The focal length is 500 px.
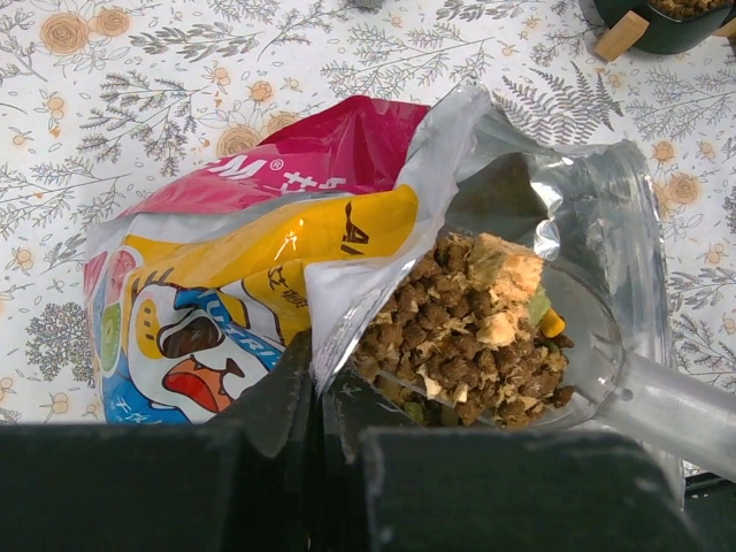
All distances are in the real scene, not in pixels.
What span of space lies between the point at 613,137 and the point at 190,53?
39.2 cm

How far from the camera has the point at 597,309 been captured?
0.168 meters

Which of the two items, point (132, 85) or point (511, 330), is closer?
point (511, 330)

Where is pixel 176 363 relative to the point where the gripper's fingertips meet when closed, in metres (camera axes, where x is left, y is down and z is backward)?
(0.046, 0.008, -0.006)

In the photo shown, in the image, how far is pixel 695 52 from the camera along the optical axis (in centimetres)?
51.5

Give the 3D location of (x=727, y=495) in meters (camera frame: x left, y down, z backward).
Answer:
(-0.294, 0.180, -0.428)

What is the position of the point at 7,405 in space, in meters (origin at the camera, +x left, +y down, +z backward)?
(0.267, 0.096, -0.341)

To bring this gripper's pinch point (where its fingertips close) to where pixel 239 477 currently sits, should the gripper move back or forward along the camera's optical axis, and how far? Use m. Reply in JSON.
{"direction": "back", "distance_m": 0.111}

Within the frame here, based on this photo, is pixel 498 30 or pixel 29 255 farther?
pixel 498 30

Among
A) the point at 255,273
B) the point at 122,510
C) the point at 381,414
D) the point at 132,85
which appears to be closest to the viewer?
the point at 122,510

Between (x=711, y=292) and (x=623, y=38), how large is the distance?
0.241 m

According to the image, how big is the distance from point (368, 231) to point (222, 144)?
1.009 feet

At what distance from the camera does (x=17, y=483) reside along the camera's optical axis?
0.029 metres

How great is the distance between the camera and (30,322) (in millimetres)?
354

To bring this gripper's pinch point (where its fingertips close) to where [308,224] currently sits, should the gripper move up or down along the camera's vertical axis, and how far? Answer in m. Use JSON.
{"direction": "up", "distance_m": 0.035}

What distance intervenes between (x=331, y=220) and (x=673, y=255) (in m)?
0.429

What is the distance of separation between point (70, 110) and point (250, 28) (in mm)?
170

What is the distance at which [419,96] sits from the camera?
0.451m

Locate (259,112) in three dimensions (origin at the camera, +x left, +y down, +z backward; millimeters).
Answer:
(94, -141, -420)

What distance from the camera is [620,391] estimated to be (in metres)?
0.162

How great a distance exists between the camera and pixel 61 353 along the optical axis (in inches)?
13.95

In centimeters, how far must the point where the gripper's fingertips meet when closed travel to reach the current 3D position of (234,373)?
2.9

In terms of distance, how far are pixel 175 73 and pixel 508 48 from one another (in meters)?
0.307

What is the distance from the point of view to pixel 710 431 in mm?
152

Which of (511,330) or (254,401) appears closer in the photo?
(254,401)

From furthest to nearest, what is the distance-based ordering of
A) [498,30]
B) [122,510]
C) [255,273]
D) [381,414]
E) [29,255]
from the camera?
[498,30] > [29,255] > [255,273] > [381,414] > [122,510]

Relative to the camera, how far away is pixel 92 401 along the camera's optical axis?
0.352m
